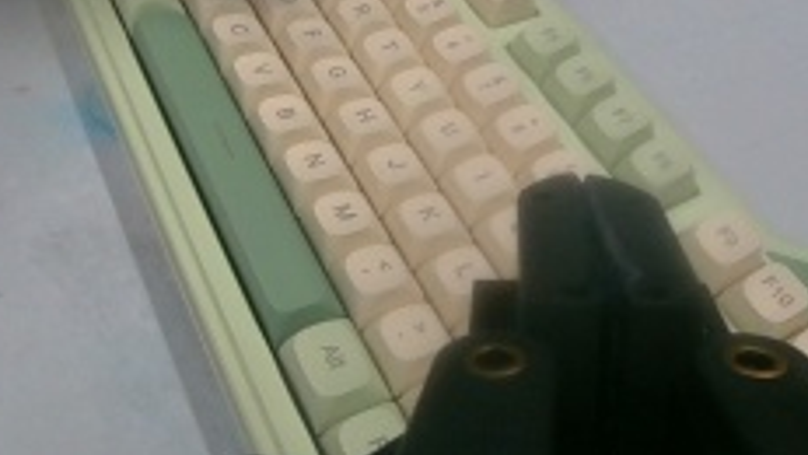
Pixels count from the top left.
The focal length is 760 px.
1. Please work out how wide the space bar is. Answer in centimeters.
1.6
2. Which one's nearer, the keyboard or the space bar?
space bar
